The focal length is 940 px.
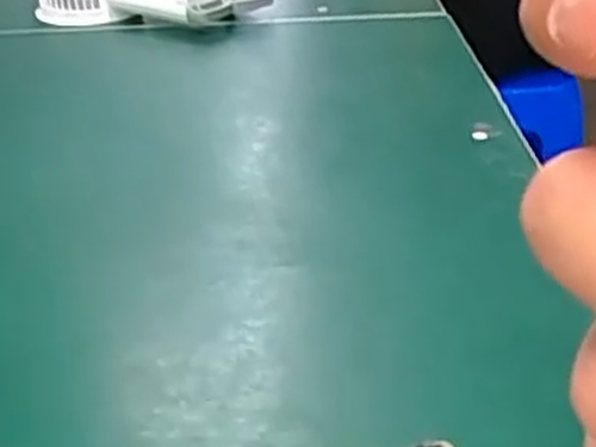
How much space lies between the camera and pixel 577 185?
13.3 cm

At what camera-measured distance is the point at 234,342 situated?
1.207 ft

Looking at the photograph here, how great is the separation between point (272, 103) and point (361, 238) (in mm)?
182

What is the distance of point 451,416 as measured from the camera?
31.5 cm

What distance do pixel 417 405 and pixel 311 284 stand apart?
0.317 ft

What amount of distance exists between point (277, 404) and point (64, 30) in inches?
19.64

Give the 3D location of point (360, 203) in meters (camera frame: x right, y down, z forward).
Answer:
(0.032, -0.010, 0.477)

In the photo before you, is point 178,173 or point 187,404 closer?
point 187,404

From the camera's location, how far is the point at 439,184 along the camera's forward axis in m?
0.50

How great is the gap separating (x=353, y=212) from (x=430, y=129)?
4.60 inches

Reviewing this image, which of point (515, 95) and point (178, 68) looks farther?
point (515, 95)

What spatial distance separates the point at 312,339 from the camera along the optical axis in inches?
14.57

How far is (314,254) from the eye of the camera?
0.43 m

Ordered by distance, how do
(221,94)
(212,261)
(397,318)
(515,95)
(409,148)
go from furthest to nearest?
(515,95) → (221,94) → (409,148) → (212,261) → (397,318)

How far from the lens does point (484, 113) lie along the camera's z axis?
57.2cm

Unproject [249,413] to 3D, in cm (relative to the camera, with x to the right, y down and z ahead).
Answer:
(-1.7, 6.7, 33.2)

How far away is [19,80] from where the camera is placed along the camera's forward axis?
2.122 feet

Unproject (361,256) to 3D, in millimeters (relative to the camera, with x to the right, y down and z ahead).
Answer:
(29, 15, 428)

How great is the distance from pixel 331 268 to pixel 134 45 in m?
0.35

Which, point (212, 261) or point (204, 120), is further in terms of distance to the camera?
point (204, 120)

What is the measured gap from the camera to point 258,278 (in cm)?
40.8

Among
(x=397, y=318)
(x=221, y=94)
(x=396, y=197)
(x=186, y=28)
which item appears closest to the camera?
(x=397, y=318)

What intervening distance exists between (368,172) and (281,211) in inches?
2.62
